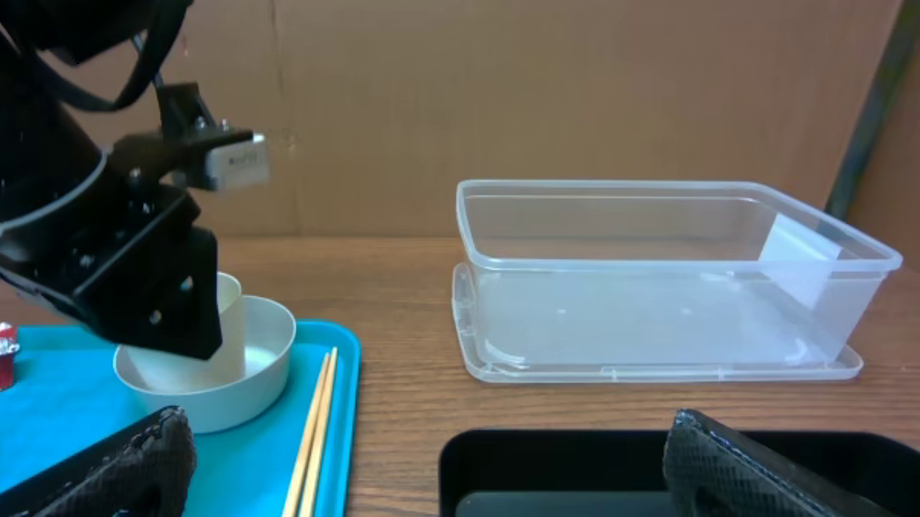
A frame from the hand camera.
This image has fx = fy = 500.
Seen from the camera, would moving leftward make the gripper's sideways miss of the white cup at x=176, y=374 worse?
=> no
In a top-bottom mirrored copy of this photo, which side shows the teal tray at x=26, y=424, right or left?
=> left
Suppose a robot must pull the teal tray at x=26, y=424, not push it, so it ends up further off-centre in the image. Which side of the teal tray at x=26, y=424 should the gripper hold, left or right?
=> left
